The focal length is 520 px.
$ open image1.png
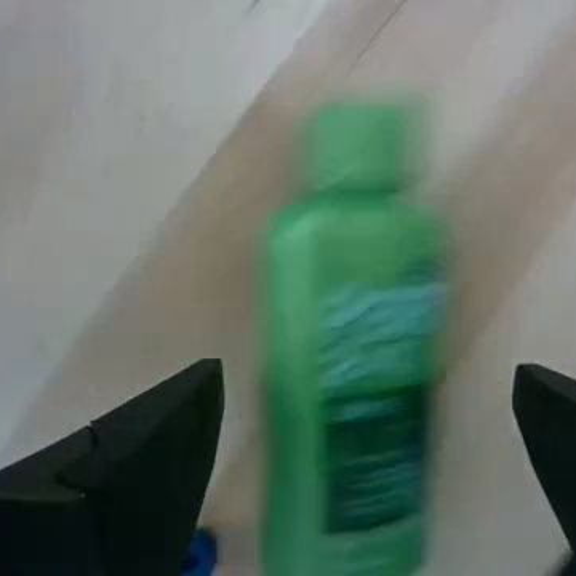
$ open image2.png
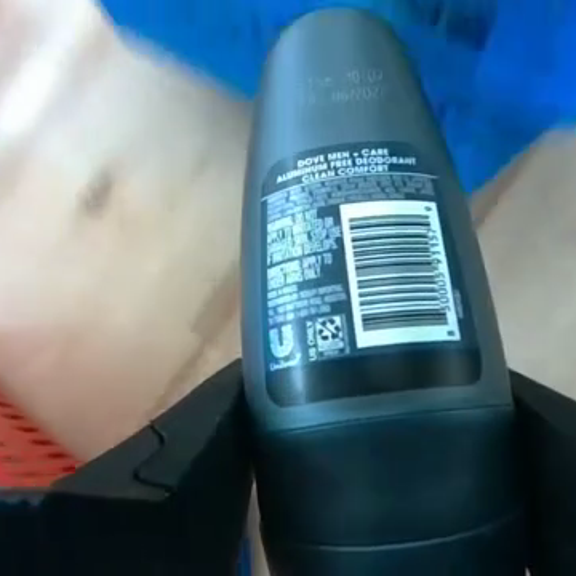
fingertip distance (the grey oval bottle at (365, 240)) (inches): 1.6
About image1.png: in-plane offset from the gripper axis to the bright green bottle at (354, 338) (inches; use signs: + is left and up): 0.2, 0.7
